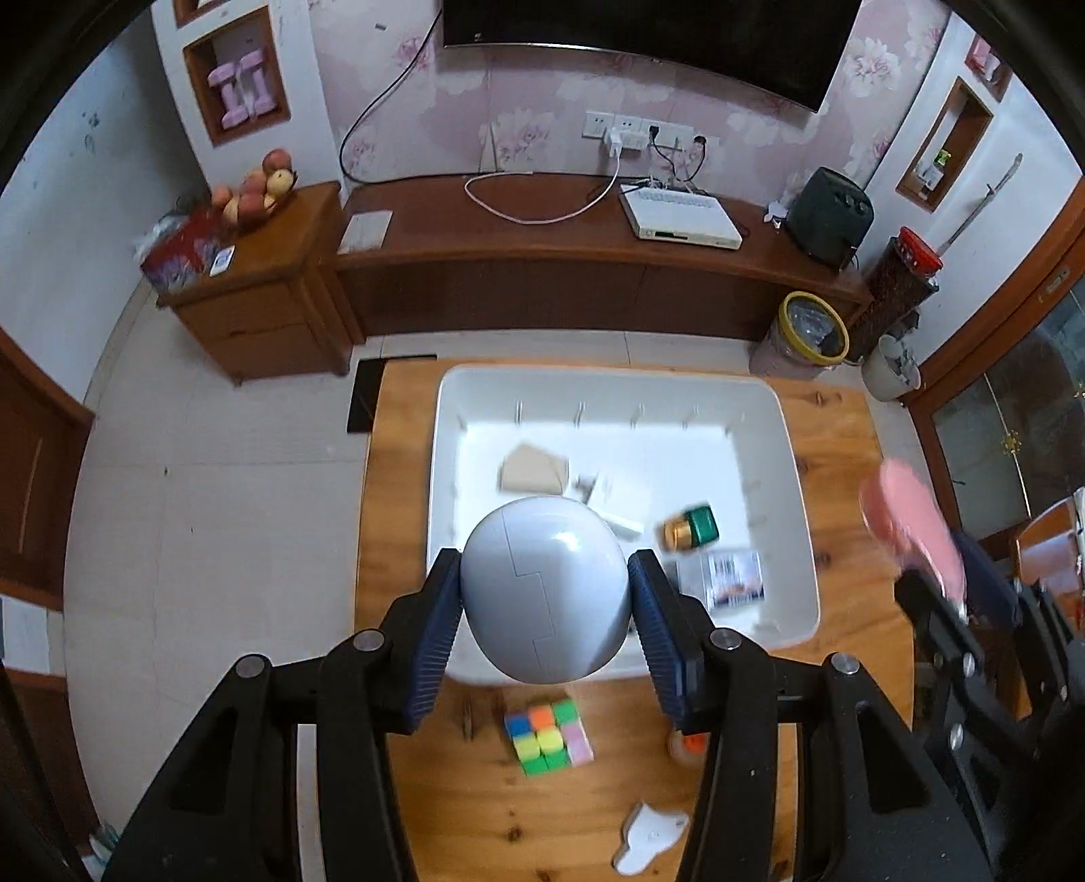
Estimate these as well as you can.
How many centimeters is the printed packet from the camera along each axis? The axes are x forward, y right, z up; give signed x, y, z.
(31.9, 16.4, -10.9)
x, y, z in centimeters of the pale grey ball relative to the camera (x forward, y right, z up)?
(10.0, 0.0, -3.4)
